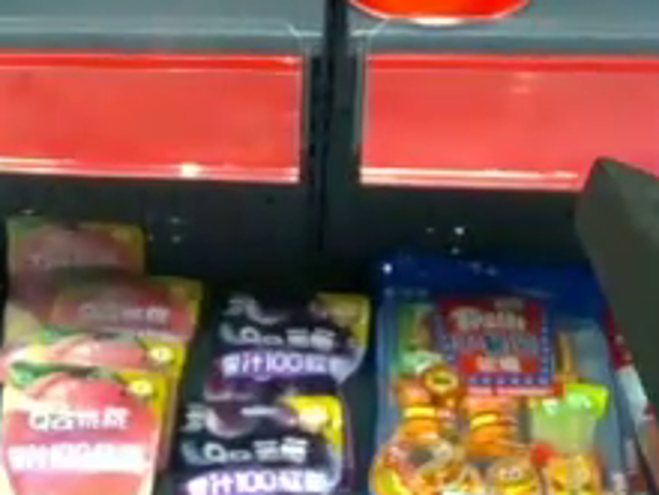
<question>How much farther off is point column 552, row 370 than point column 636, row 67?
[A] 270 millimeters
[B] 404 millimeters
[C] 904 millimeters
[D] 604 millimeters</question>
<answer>B</answer>
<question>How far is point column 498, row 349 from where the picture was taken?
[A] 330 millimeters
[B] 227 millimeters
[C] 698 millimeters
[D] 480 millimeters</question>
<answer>C</answer>
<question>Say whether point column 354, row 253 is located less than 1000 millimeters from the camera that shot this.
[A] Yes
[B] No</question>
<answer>A</answer>
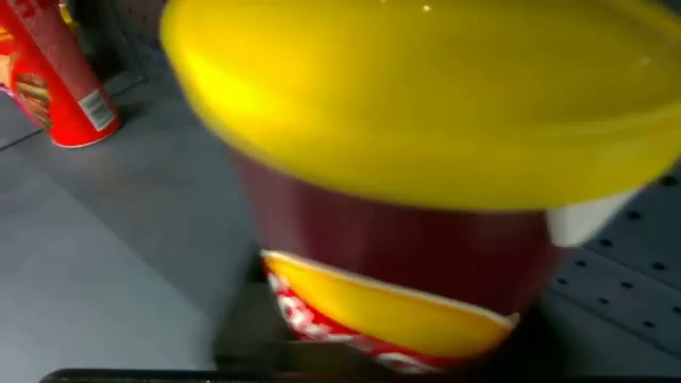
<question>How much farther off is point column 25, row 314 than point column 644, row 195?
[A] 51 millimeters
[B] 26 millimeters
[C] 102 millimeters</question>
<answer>A</answer>
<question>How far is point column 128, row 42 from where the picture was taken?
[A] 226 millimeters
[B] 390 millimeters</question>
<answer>B</answer>
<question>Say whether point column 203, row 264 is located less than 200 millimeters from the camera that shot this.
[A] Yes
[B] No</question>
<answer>B</answer>
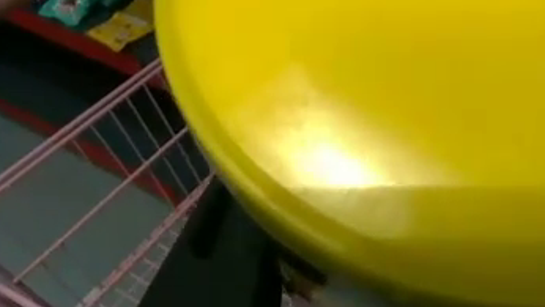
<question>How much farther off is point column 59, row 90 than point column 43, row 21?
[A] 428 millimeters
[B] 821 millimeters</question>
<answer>A</answer>
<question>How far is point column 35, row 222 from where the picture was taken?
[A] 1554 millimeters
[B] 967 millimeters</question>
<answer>A</answer>
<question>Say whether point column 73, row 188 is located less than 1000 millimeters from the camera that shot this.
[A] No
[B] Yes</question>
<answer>A</answer>
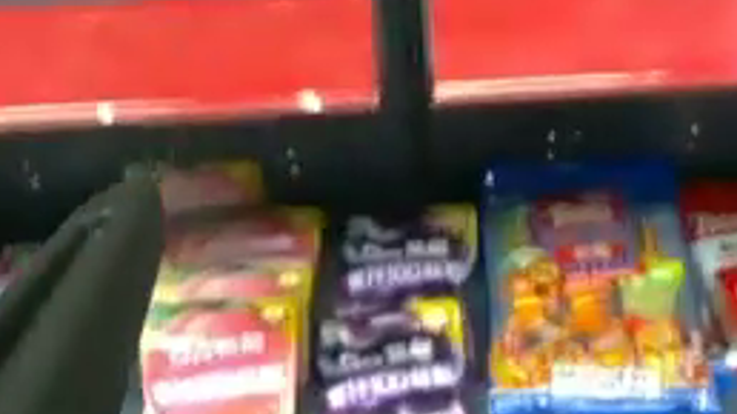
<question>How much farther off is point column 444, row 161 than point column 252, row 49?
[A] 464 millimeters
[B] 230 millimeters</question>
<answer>A</answer>
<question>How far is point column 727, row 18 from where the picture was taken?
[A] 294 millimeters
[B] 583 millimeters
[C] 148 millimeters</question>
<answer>A</answer>
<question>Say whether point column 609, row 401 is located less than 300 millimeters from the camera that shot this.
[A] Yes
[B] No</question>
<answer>B</answer>
